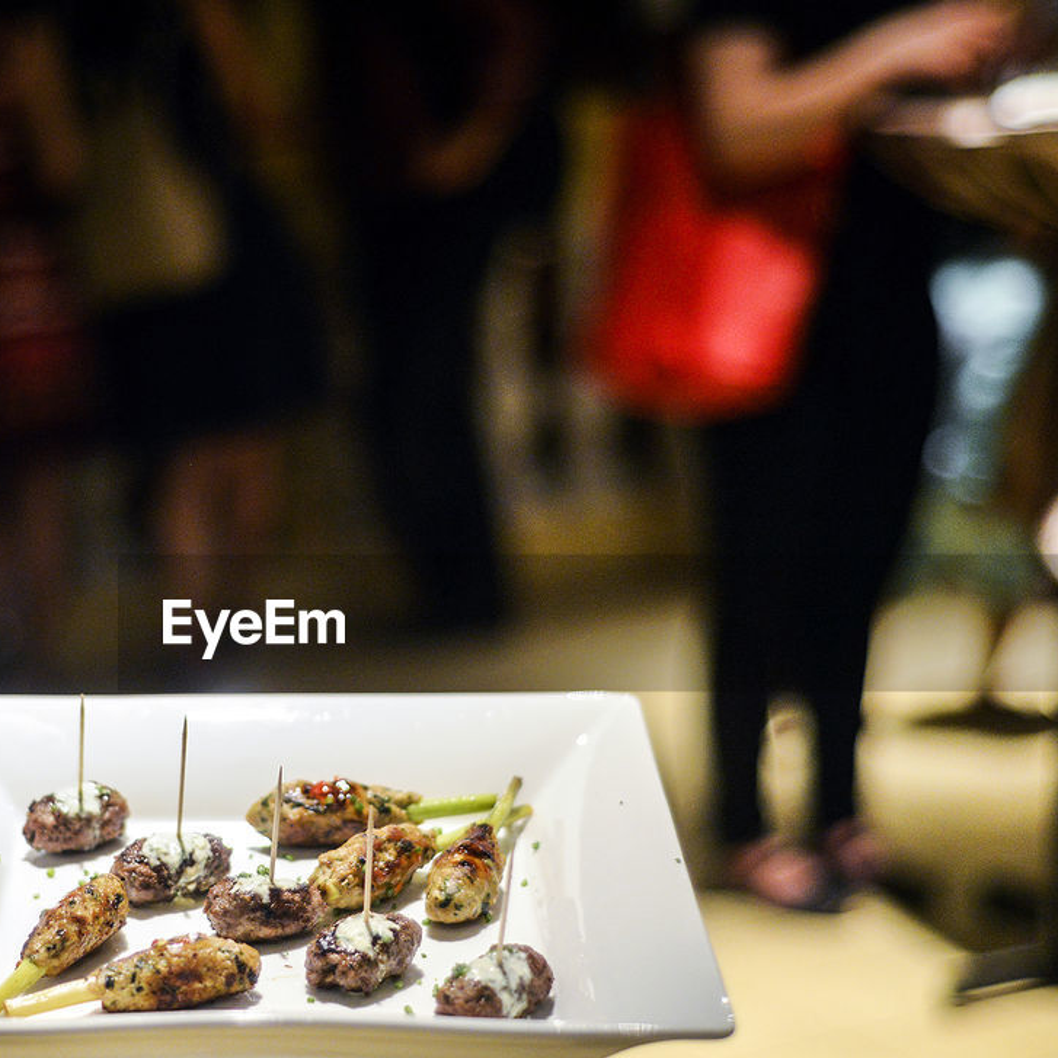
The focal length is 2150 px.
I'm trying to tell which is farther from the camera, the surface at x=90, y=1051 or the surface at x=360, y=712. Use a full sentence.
Ranking the surface at x=90, y=1051 and the surface at x=360, y=712 by depth, the farther comes out as the surface at x=360, y=712.
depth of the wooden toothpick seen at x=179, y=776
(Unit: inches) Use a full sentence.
The wooden toothpick seen at x=179, y=776 lies at roughly 38.9 in from the camera.
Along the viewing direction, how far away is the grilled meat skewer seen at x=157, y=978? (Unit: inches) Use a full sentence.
The range from the camera to the grilled meat skewer seen at x=157, y=978 is 34.4 in.
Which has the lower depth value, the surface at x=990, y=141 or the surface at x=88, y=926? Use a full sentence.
Looking at the surface at x=990, y=141 and the surface at x=88, y=926, the camera sits closer to the surface at x=88, y=926.
